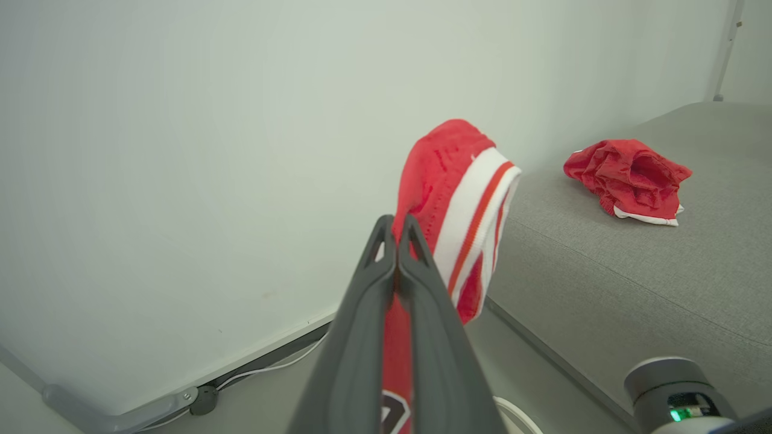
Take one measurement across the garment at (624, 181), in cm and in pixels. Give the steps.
Real span ~ 11.6 cm
Edge pixels: (616, 216), (635, 140)
Apparent span = sqrt((635 - 616)**2 + (216 - 140)**2) = 78 px
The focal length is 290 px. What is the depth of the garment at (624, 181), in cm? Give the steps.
Depth = focal length * real span / apparent span = 290 * 11.6 / 78 = 43.1 cm
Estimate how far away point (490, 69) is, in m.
0.676
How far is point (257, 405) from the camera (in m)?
0.601
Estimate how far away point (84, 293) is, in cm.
45.0
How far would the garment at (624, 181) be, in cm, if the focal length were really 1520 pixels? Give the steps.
Depth = focal length * real span / apparent span = 1520 * 11.6 / 78 = 226.1 cm
